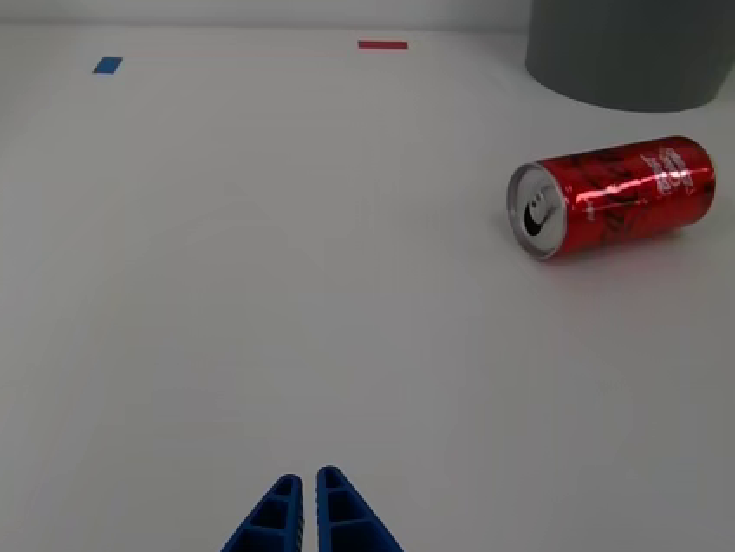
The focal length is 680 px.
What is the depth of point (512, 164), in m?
0.46
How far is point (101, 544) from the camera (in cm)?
24.6
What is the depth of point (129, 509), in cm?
25.7
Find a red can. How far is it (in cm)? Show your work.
Location: (635, 191)
Edge pixels: (602, 149), (621, 241)
Apparent size = √((621 - 602)² + (241 - 149)²) = 94 px
Actual size ≈ 5.0 cm
Distance = focal length × actual size / apparent size = 680 × 5.0 / 94 = 36.2 cm
